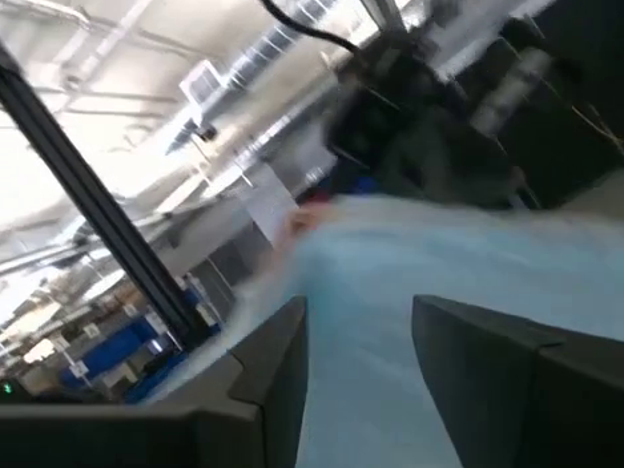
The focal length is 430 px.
The estimated depth of the spot at (294,177) from the camera is 4.97 m.
The estimated depth of the spot at (623,196) from the camera is 3.69 m.
The estimated depth of the spot at (35,101) from the camera is 0.55 m.
The estimated depth of the spot at (480,104) from the camera is 0.24 m.
The estimated depth of the spot at (249,204) from the camera is 4.99 m.
The estimated depth of the spot at (288,153) from the camera is 4.96 m.
The spot at (194,317) is at a depth of 0.55 m.
